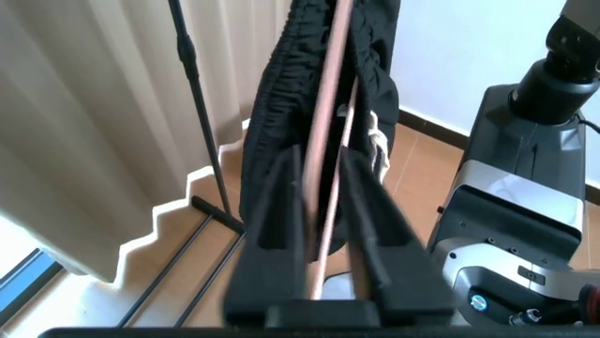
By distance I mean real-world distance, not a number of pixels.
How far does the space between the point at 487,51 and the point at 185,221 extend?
4.599 feet

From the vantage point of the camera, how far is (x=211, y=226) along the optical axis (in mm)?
1246

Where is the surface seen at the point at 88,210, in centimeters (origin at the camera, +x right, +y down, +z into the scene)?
(-64.4, 12.7, 93.4)

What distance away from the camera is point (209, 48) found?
1017 millimetres

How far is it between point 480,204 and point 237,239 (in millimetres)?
970

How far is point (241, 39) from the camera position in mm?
1171

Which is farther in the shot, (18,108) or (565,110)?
(18,108)

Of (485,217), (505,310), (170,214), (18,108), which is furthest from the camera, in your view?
(170,214)

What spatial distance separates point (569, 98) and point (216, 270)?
1098 millimetres

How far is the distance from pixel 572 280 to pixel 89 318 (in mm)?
1279

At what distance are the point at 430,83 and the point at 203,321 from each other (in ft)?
4.522

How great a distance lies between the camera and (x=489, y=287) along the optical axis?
0.346 metres

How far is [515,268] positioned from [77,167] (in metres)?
0.942

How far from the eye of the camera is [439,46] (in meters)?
1.291

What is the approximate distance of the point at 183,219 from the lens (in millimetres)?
1262

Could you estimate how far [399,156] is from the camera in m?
1.518

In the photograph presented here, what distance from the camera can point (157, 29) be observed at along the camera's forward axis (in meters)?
0.823

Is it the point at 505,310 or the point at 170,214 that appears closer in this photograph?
the point at 505,310

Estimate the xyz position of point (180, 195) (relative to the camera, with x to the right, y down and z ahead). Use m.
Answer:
(-0.480, 0.107, 1.252)

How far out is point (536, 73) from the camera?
1.423ft

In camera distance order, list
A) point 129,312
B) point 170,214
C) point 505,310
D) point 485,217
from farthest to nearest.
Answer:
point 170,214, point 129,312, point 485,217, point 505,310

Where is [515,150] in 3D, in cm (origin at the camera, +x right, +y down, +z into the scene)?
(31.7, -2.8, 44.1)

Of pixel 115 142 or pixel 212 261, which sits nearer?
pixel 115 142
